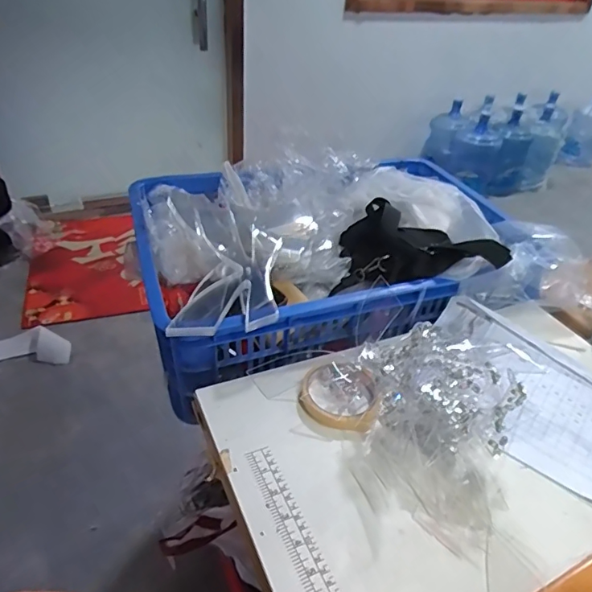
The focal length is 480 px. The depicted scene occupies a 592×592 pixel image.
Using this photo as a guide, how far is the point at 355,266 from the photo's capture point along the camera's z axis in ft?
2.28

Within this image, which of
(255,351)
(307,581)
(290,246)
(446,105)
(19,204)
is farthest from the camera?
(446,105)

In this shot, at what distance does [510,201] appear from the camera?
8.413 ft

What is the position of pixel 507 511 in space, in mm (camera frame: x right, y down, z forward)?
(199, 202, 454)

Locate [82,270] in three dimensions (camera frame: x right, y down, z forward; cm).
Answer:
(-85.0, -10.1, 192.9)

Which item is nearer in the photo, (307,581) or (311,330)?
(307,581)

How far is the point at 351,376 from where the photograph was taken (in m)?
0.56

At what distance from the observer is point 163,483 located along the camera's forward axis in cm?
124.1

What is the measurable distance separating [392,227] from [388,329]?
0.466 ft

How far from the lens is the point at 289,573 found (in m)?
0.40

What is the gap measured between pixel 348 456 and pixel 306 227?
36.1cm

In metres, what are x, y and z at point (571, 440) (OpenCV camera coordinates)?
(0.301, 0.158, 0.530)

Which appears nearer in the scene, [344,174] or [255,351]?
[255,351]

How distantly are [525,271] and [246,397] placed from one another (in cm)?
41.7

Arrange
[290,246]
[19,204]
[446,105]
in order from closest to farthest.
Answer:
1. [290,246]
2. [19,204]
3. [446,105]

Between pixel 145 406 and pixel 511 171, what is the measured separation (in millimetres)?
2056

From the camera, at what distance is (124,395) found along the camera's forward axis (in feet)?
4.86

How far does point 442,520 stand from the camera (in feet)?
1.46

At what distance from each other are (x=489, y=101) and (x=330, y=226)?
217.0cm

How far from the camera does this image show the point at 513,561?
0.41 meters

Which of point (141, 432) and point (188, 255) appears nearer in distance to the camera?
point (188, 255)

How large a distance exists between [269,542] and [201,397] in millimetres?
176

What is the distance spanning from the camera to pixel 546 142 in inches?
97.28
